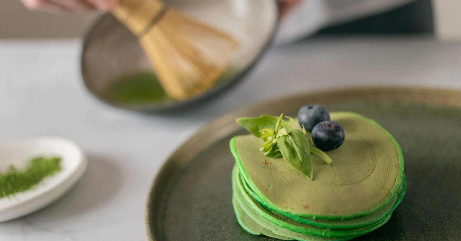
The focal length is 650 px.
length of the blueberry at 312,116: 1.7 cm
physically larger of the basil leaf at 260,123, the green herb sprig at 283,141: the green herb sprig
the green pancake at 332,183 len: 7.8 cm
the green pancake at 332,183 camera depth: 32.0 cm
